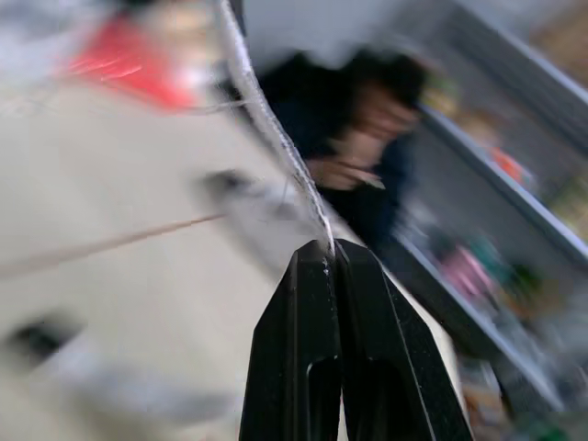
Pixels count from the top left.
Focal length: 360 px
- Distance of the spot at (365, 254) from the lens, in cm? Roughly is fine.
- It's 8 cm away.
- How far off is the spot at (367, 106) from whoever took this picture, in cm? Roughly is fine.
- That's 82 cm.
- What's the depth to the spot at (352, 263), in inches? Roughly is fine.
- It's roughly 3 in from the lens.
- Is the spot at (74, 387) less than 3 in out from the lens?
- No
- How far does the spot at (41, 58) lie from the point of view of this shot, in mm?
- Maybe 256 mm.
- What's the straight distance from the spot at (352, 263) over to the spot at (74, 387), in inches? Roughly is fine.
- roughly 5 in
